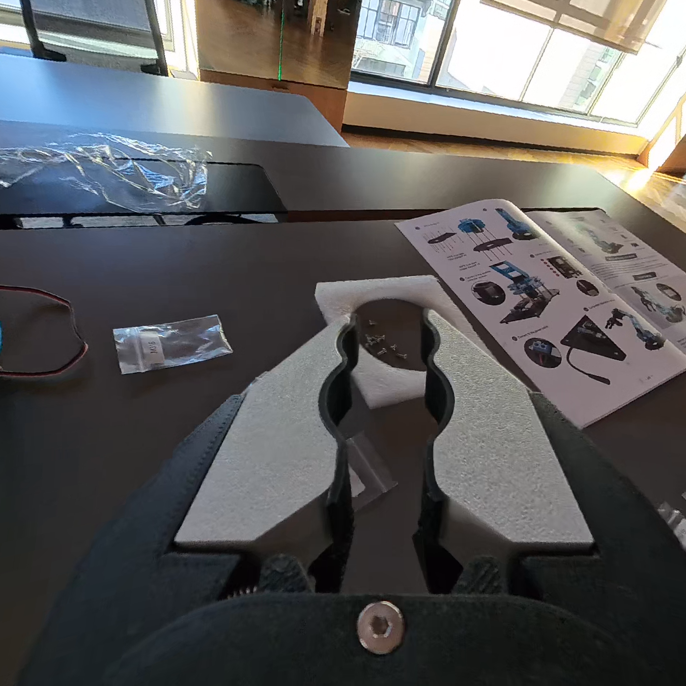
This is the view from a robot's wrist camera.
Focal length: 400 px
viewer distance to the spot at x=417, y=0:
10.4 feet.
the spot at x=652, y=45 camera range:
13.8 feet.
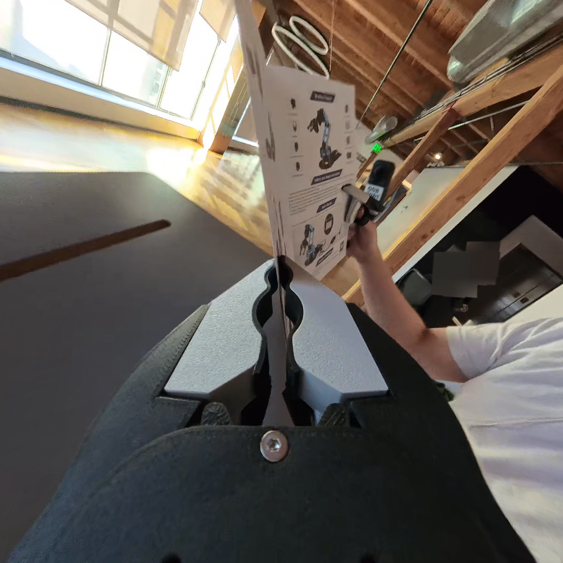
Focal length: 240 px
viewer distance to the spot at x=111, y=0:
9.3 feet.
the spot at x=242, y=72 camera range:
16.2 feet.
